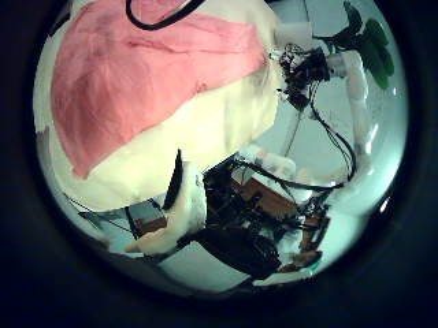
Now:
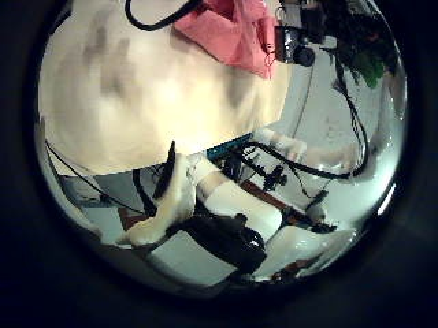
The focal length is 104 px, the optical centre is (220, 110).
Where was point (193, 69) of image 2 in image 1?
[128, 144]
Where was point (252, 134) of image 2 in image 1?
[239, 153]
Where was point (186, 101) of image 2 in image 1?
[137, 167]
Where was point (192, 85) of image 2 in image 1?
[134, 156]
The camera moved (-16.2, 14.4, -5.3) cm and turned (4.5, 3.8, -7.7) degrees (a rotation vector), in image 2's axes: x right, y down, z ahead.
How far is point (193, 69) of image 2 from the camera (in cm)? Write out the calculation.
Match in image 1: (128, 144)
Lens distortion: too large to triangulate
Depth ≈ 20.1 cm
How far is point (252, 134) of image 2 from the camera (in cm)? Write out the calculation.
Match in image 1: (239, 153)
Lens distortion: small
Without the rotation = (239, 153) rotated by (-4.5, -3.8, 7.7) degrees = (226, 164)
Disparity in y = 164 - 134 = 30 px
Pixels from centre = 164 - 110 = 54 px
Depth = (focal length · move down - pixels from centre · move ahead) / disparity = (104 · 14.4 - 54 · (-5.3)) / 30 = (1497.6 - (-286.2)) / 30 = 1783.8 / 30 = 59.5 cm
